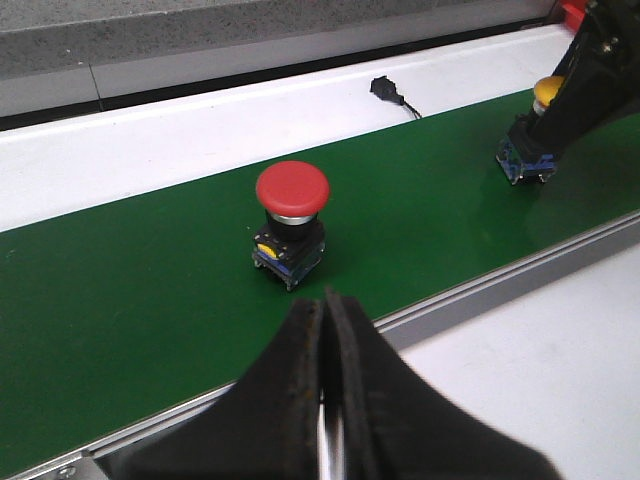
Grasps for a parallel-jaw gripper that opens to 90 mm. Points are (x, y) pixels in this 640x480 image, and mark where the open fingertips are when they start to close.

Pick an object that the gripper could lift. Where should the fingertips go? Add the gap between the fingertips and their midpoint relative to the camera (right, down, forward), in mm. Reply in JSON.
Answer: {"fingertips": [[236, 218], [345, 225]], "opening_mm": 58, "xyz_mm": [-16, 2, 262]}

